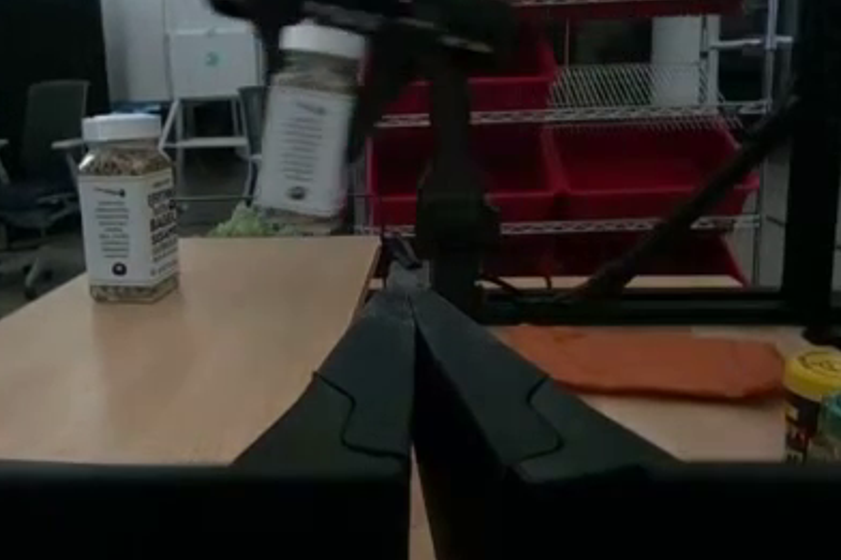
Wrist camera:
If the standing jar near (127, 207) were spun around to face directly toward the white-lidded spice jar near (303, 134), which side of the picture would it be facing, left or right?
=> right
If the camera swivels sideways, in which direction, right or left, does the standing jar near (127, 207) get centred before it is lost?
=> left
